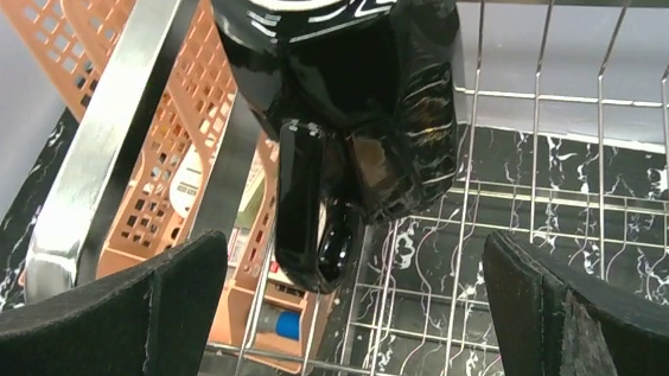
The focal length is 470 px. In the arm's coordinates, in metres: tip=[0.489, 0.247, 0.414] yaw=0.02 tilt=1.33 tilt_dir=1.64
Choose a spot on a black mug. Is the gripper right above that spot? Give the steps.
Black mug: at (333, 0)
Going straight down, the gripper lands at: (432, 354)
Error right in the image ≈ 0.005 m, ignoring height (the point only appears left of the landing spot because of the viewpoint)
Error up in the image ≈ 0.045 m
Image right, in the arm's axes = (cos(yaw), sin(yaw)) = (cos(0.02), sin(0.02)) = (1.000, 0.020)
Image up, in the arm's axes = (-sin(yaw), cos(yaw)) = (-0.020, 1.000)
Move = error right × image right + error up × image up = 0.005 × (1.000, 0.020) + 0.045 × (-0.020, 1.000) = (0.004, 0.045) m
New position = tip + move = (0.489, 0.247) + (0.004, 0.045) = (0.493, 0.292) m
Distance to move = √(0.004² + 0.045²) = 0.045 m
Lined up (within 0.02 m)? 0.045 ≥ 0.02, so no
